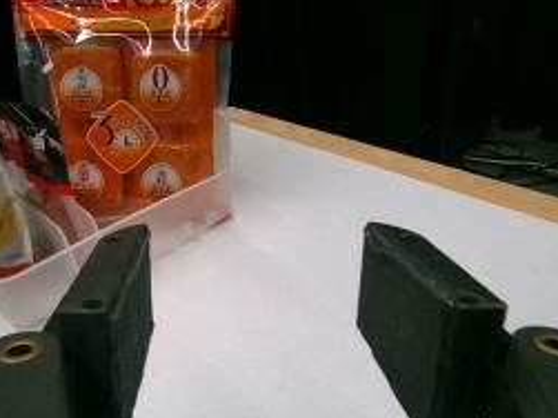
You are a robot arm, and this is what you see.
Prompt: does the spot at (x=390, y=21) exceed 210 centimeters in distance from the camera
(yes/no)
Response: No.

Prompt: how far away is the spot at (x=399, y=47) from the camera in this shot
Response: 158.4 centimeters.

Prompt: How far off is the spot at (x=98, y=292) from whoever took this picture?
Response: 7.2 centimeters.

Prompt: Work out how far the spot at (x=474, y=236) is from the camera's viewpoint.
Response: 39.4 centimeters.

